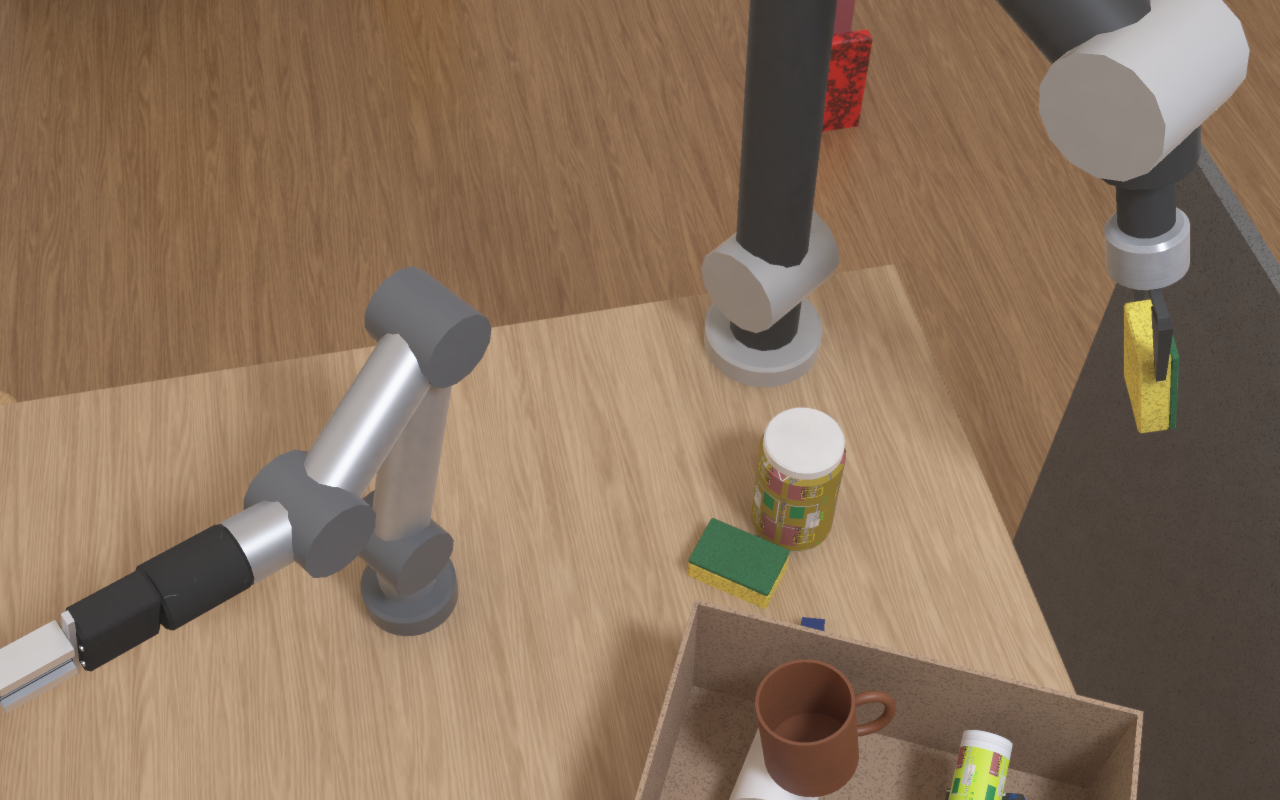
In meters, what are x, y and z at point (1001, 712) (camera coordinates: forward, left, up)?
(1.306, -0.327, -0.283)

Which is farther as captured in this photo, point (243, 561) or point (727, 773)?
point (727, 773)

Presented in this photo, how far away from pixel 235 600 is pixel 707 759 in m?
0.516

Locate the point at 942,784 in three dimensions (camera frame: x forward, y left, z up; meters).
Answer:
(1.379, -0.289, -0.367)

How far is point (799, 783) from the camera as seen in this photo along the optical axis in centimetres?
126.6

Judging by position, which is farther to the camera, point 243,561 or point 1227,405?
point 1227,405

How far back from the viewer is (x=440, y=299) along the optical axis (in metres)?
1.216

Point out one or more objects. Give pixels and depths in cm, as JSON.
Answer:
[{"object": "mug", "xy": [813, 715], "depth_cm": 133.2}]

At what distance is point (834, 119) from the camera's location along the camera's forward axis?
3152mm

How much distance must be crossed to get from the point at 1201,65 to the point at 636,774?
0.806 metres

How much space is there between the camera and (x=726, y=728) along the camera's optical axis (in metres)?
1.412

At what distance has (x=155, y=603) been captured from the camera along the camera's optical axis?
1.091 m

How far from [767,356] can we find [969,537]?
0.304m

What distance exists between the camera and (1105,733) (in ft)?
4.211

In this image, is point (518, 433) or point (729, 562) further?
point (518, 433)

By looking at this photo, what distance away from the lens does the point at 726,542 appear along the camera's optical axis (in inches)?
59.16

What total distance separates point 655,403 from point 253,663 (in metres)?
0.523

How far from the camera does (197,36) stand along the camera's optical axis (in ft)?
11.048
